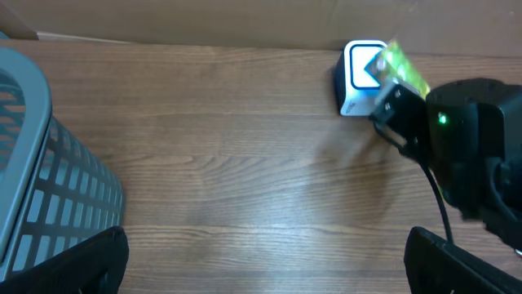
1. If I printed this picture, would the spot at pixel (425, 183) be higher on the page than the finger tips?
yes
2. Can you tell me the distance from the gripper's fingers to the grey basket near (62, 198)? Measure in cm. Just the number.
25.7
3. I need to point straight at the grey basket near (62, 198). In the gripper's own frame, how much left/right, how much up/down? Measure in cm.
left: 19.8, then down: 8.7
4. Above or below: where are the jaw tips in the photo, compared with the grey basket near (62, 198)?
below
